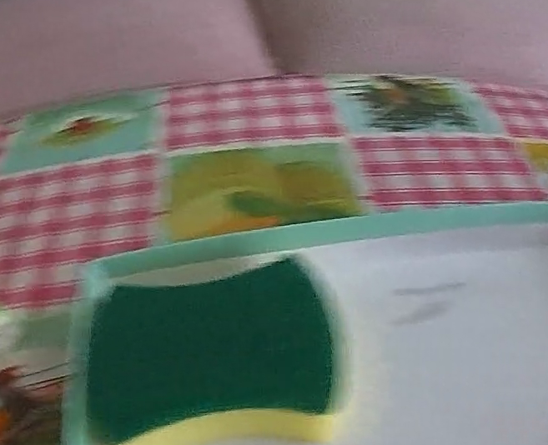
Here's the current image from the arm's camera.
> Quick one: depth of the spot at pixel (187, 369)? Use a full sentence.
The spot at pixel (187, 369) is at a depth of 7.1 in.
> From the camera's point of view, is the spot at pixel (143, 182) or the spot at pixel (471, 17) farther away? Use a full sentence.
When the spot at pixel (471, 17) and the spot at pixel (143, 182) are compared by camera distance, the farther is the spot at pixel (471, 17).
> Which has more distance from the camera: the spot at pixel (401, 437) or the spot at pixel (320, 252)? Use a full sentence.
Ranking the spot at pixel (320, 252) and the spot at pixel (401, 437) by depth, the farther comes out as the spot at pixel (320, 252).
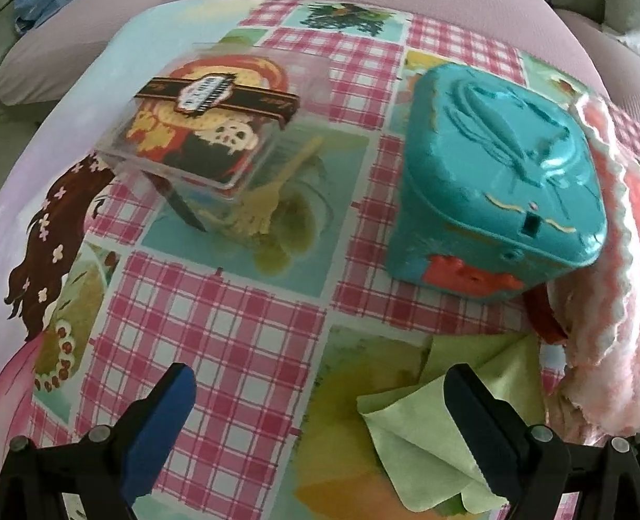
> Quick one: depth of the spot at pixel (522, 159)? Use a full sentence.
The spot at pixel (522, 159) is at a depth of 3.3 in.
> From the camera's point of view, is the spot at pixel (212, 490) or the spot at pixel (237, 226) farther away? Use a full sentence.
When the spot at pixel (237, 226) and the spot at pixel (212, 490) are compared by camera distance, the farther is the spot at pixel (237, 226).
> Which has more distance from the camera: the spot at pixel (149, 252) or the spot at pixel (217, 79)? Use a full sentence.
Ranking the spot at pixel (217, 79) and the spot at pixel (149, 252) by depth, the farther comes out as the spot at pixel (149, 252).
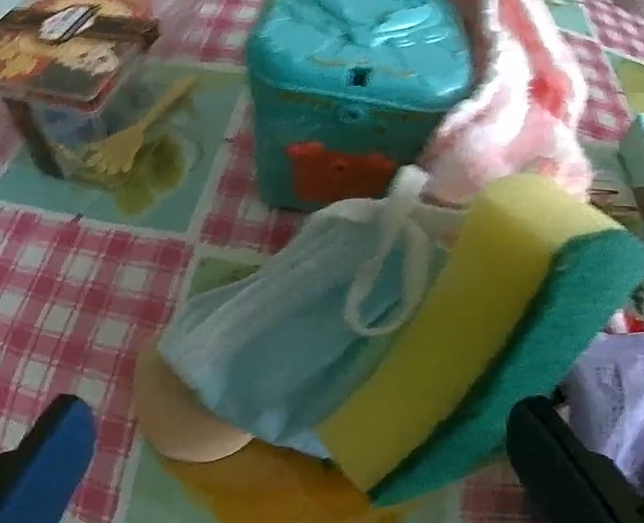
> Quick one: depth of the spot at pixel (248, 320)? Use a full sentence.
The spot at pixel (248, 320) is at a depth of 5.5 in.
> From the camera's point of view, is the spot at pixel (98, 237) or the spot at pixel (472, 250) farther away? Use a full sentence.
When the spot at pixel (472, 250) and the spot at pixel (98, 237) are compared by camera distance, the farther is the spot at pixel (98, 237).
> Which has more distance from the camera: the spot at pixel (462, 89) or the spot at pixel (595, 219)? Use a full sentence.
Ranking the spot at pixel (595, 219) and the spot at pixel (462, 89) by depth, the farther comes out as the spot at pixel (462, 89).
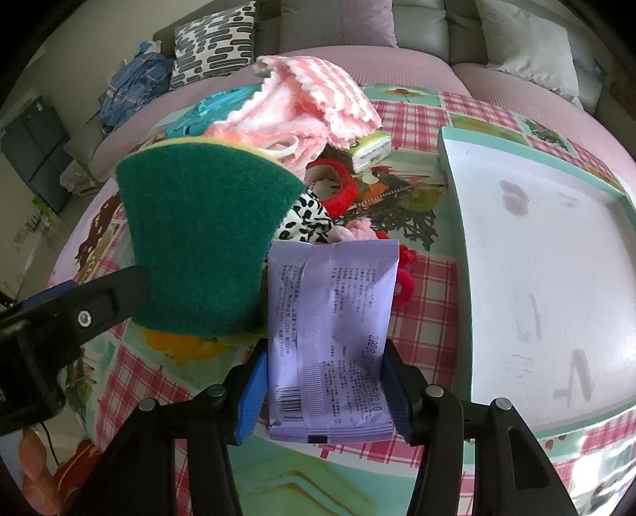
> Quick one: depth of the spot at pixel (429, 305)? Use a full sentence.
The spot at pixel (429, 305) is at a depth of 5.2 in.
> From the camera's point of view, is the spot at pixel (265, 120) or the spot at pixel (203, 148) farther away? Use a full sentence.
When the spot at pixel (203, 148) and the spot at pixel (265, 120) are compared by camera distance, the farther is the spot at pixel (265, 120).
> Which has more distance from the camera: the spot at pixel (252, 333) or the spot at pixel (371, 301)? Use a full sentence.
Ranking the spot at pixel (371, 301) and the spot at pixel (252, 333) by depth, the farther comes out as the spot at pixel (252, 333).
